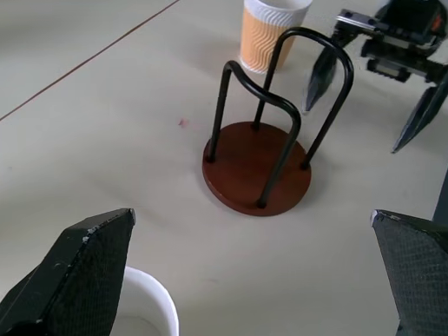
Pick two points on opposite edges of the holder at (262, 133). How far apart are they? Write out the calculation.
Actual size ≈ 15.0 cm
Opposite edges: (231, 207), (308, 28)
Size in pixels = √((308 − 231)² + (207 − 28)²) = 195 px
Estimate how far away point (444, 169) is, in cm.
36.1
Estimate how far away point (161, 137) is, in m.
0.33
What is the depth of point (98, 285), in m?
0.07
